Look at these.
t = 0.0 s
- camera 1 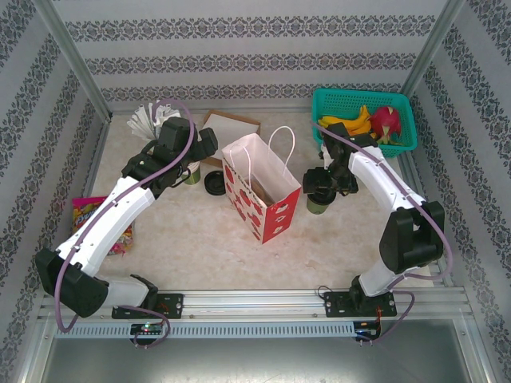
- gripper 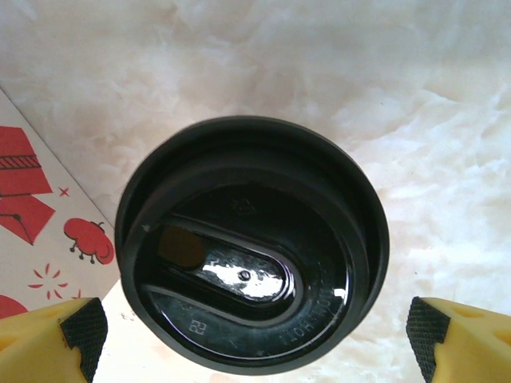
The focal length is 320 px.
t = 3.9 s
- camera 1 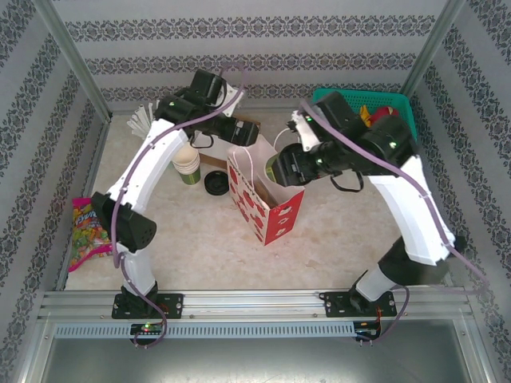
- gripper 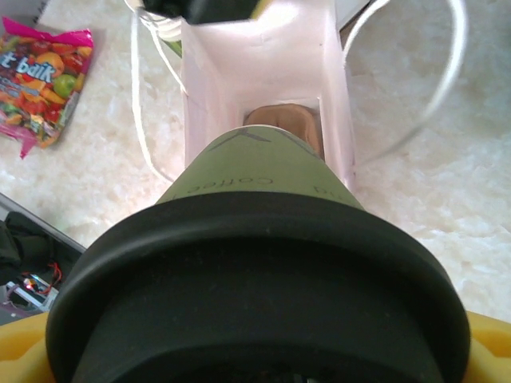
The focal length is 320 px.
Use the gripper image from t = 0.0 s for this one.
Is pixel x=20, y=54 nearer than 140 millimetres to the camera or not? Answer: No
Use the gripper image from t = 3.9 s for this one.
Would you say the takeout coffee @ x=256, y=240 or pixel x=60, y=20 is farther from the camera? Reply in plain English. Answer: Depth comparison of the takeout coffee @ x=256, y=240 and pixel x=60, y=20: the farther is pixel x=60, y=20.
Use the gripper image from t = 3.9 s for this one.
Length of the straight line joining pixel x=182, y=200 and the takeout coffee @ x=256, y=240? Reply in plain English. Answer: Straight-line distance, pixel x=182, y=200 to the takeout coffee @ x=256, y=240: 16 millimetres.
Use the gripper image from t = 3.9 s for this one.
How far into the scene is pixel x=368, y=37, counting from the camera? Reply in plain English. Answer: From the lens, pixel x=368, y=37 is about 476 millimetres away.
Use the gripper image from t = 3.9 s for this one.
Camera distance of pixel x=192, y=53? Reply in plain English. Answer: The photo places pixel x=192, y=53 at a depth of 263 millimetres.
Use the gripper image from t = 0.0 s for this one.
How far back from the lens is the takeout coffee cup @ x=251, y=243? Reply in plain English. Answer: The range from the camera to the takeout coffee cup @ x=251, y=243 is 101 millimetres.
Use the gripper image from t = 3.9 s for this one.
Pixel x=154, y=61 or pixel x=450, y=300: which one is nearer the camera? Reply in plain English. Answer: In the comparison between pixel x=154, y=61 and pixel x=450, y=300, the closer to the camera is pixel x=450, y=300.
